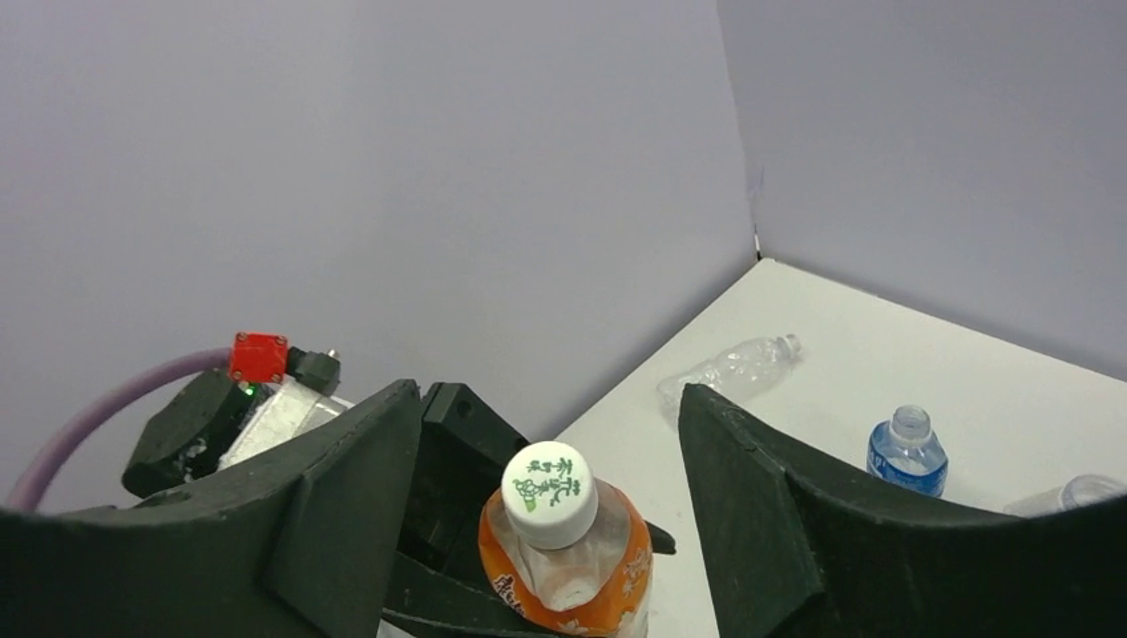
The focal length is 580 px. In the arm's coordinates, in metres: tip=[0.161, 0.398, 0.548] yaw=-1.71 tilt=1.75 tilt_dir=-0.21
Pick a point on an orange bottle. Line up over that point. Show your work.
Orange bottle: at (565, 548)
Going straight down, the gripper lands at: (601, 495)
Gap right in the picture ≈ -0.018 m
Gap up in the picture ≈ -0.004 m
Picture right, in the arm's axes = (cos(yaw), sin(yaw)) = (cos(-1.71), sin(-1.71)) = (-0.139, -0.990)
Picture up, in the arm's axes = (-sin(yaw), cos(yaw)) = (0.990, -0.139)
Move = gap right × picture right + gap up × picture up = -0.018 × (-0.139, -0.990) + (-0.004) × (0.990, -0.139) = (-0.001, 0.018) m
Target = tip + move = (0.161, 0.398) + (-0.001, 0.018) = (0.160, 0.416) m
Length of the move = √((-0.001)² + 0.018²) = 0.018 m
Lined up to begin with (within 0.02 m)? 0.018 < 0.02, so yes
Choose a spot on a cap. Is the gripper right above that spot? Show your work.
Cap: at (549, 495)
Going straight down, the gripper lands at: (601, 495)
Gap right in the picture ≈ -0.015 m
Gap up in the picture ≈ 0.000 m
Picture right, in the arm's axes = (cos(yaw), sin(yaw)) = (cos(-1.71), sin(-1.71)) = (-0.139, -0.990)
Picture up, in the arm's axes = (-sin(yaw), cos(yaw)) = (0.990, -0.139)
Move = gap right × picture right + gap up × picture up = -0.015 × (-0.139, -0.990) + 0.000 × (0.990, -0.139) = (0.002, 0.015) m
Target = tip + move = (0.161, 0.398) + (0.002, 0.015) = (0.163, 0.413) m
Length of the move = √(0.002² + 0.015²) = 0.015 m
Lined up (within 0.02 m)? 0.015 < 0.02, so yes
